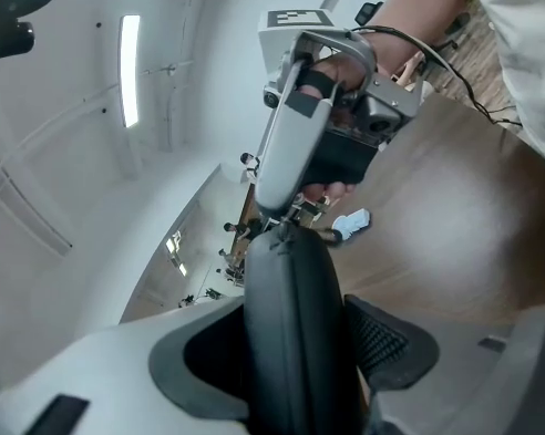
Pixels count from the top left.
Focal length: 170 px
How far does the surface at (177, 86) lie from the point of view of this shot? The image puts the surface at (177, 86) at a depth of 2186mm.
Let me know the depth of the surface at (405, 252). The surface at (405, 252) lies at roughly 263mm from the camera.
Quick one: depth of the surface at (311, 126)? From the viewpoint of this photo, the surface at (311, 126) is 90mm away.
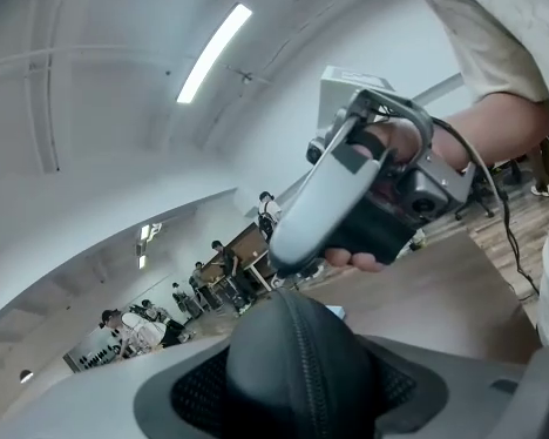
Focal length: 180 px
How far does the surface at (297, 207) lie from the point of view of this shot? The image puts the surface at (297, 207) at a depth of 93mm.
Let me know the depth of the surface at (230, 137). The surface at (230, 137) lies at roughly 3428mm from the camera.
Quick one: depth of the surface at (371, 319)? From the viewpoint of this photo, the surface at (371, 319) is 314mm away.
